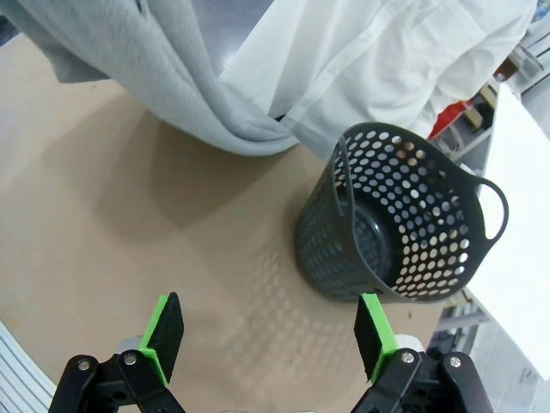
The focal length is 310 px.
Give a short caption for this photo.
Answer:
Robot grippers facing a basket and clothing
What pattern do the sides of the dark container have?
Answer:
Rows of round holes
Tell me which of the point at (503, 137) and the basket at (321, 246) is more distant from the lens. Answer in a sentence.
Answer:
Between the point at (503, 137) and the basket at (321, 246), the more distant from the lens is the point at (503, 137).
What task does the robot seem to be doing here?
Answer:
It seems to be putting clothes into a laundry basket.
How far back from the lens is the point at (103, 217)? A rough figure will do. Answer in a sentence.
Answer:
From where the picture was taken, the point at (103, 217) is about 43 centimetres away.
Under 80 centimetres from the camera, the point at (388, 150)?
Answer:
Yes
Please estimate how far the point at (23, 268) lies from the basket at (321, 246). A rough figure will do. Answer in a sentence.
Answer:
The real-world distance between the point at (23, 268) and the basket at (321, 246) is approximately 45 centimetres.
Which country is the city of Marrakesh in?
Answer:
Marrakesh is in Morocco.
